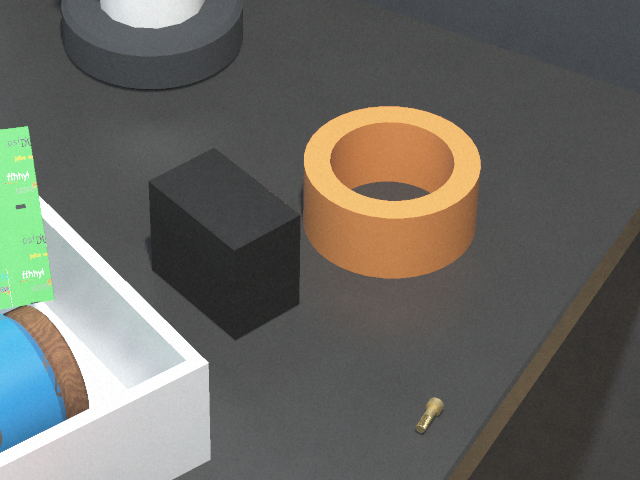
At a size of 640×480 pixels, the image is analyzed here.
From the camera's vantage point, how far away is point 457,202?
1.42 meters

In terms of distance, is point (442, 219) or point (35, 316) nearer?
point (35, 316)

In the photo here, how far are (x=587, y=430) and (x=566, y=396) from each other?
33 mm

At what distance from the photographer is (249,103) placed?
1562 mm

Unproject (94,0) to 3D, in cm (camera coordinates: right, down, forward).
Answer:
(-15.1, -16.1, 158.7)

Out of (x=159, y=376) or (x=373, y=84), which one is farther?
(x=373, y=84)

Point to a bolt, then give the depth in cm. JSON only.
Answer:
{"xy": [429, 414], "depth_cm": 133.7}

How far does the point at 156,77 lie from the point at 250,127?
0.239 ft

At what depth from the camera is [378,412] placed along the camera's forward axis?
134.8cm

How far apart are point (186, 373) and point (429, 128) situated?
0.934 feet

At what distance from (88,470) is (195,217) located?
181 millimetres

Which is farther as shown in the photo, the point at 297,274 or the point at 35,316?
the point at 297,274

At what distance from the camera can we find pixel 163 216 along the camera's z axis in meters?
1.39

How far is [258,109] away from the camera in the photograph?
61.31 inches

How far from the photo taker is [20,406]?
125.4 cm

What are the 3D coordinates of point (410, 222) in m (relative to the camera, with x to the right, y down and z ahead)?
(0.054, -0.010, 1.406)

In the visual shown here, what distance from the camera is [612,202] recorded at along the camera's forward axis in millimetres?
1491

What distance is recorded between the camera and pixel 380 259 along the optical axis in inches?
56.10
